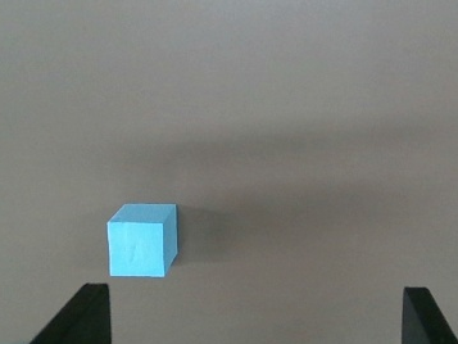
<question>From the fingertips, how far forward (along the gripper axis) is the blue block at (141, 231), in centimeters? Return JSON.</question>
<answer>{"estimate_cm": 34.7}</answer>
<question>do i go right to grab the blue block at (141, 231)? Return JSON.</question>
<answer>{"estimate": false}</answer>
